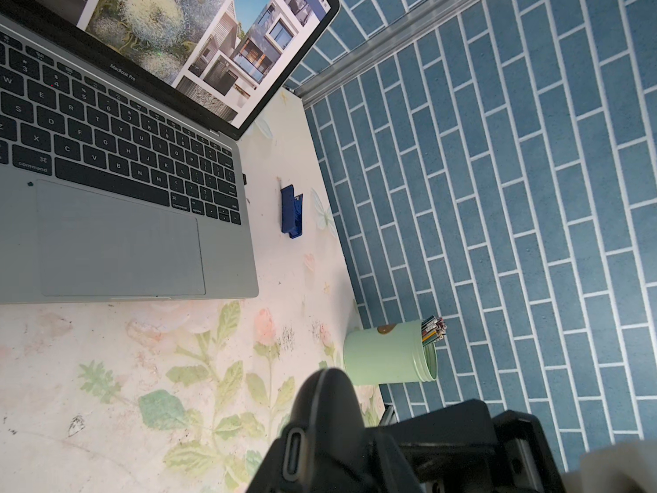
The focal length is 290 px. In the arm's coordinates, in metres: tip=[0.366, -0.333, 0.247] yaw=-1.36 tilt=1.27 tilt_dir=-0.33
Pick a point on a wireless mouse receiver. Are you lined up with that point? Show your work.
Wireless mouse receiver: at (243, 179)
Going straight down, the gripper lands at: (41, 443)
Error right in the image ≈ 0.114 m
Error up in the image ≈ 0.315 m
Image right, in the arm's axes = (cos(yaw), sin(yaw)) = (cos(-1.36), sin(-1.36)) = (0.209, -0.978)
Image up, in the arm's axes = (-sin(yaw), cos(yaw)) = (0.978, 0.209)
Move = error right × image right + error up × image up = 0.114 × (0.209, -0.978) + 0.315 × (0.978, 0.209) = (0.332, -0.046) m
Target = tip + move = (0.366, -0.333) + (0.332, -0.046) = (0.698, -0.379) m
Length of the move = √(0.332² + (-0.046)²) = 0.335 m
Lined up (within 0.02 m)? 0.335 ≥ 0.02, so no
